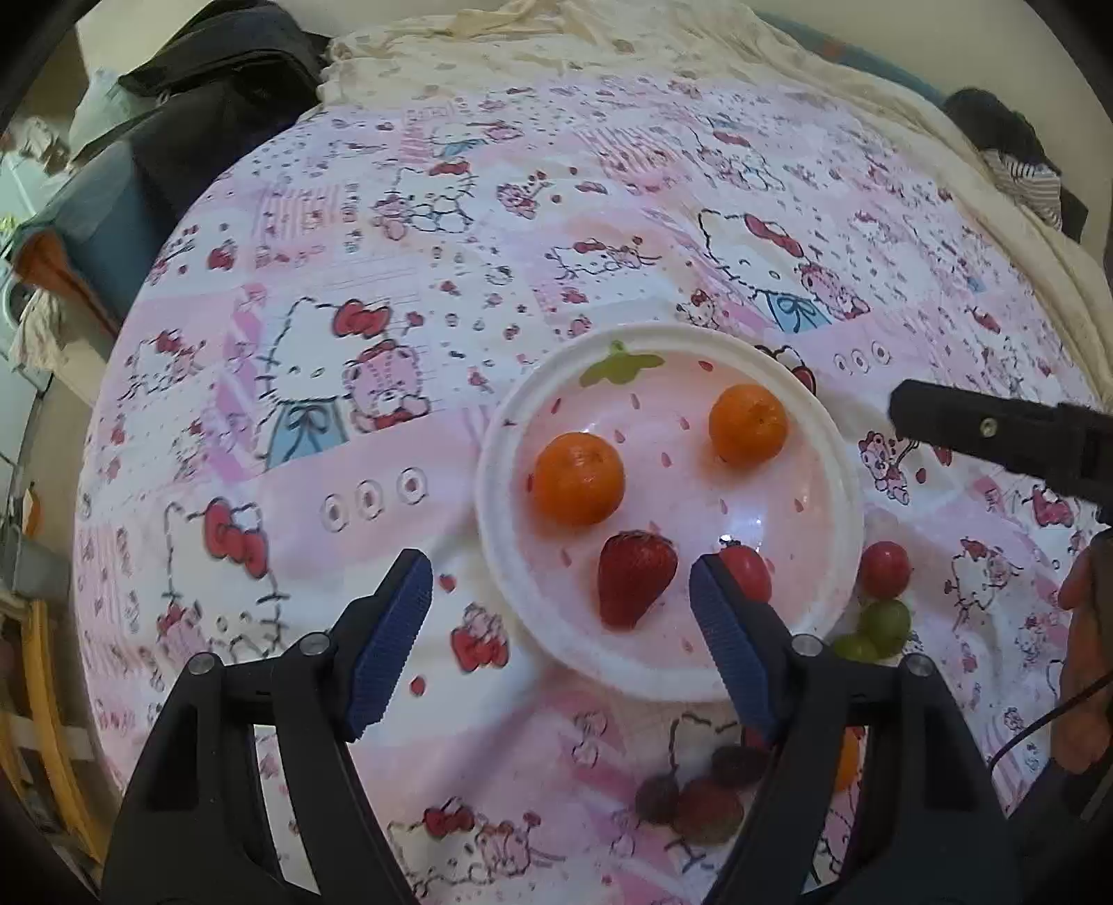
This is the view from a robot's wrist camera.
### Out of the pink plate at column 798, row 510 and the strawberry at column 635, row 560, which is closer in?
The nearer one is the strawberry.

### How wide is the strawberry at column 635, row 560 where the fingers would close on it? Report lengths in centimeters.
It's about 3.2cm across.

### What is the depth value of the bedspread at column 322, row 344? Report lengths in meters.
It's 0.236m away.

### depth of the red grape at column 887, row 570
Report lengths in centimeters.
16.8cm or so.

